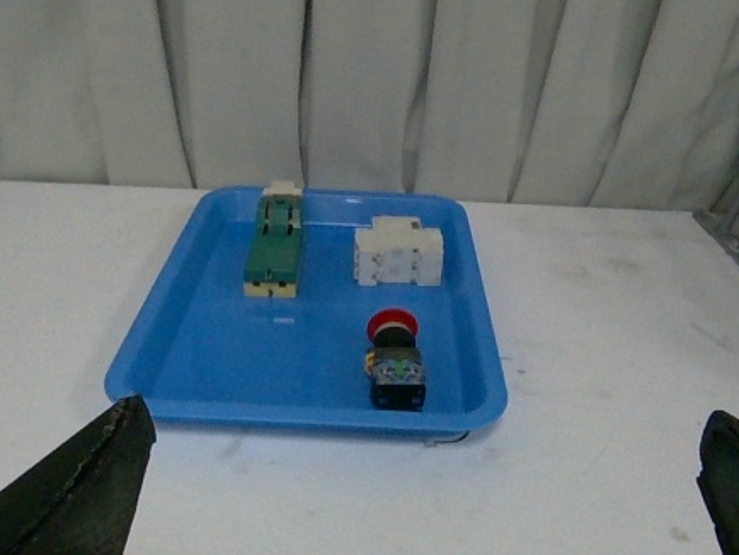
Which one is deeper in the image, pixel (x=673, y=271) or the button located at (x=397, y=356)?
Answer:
pixel (x=673, y=271)
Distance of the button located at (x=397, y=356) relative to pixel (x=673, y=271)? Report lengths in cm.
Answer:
32.8 centimetres
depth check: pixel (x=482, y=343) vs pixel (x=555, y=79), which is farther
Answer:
pixel (x=555, y=79)
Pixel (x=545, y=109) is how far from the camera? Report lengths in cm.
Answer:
67.2 centimetres
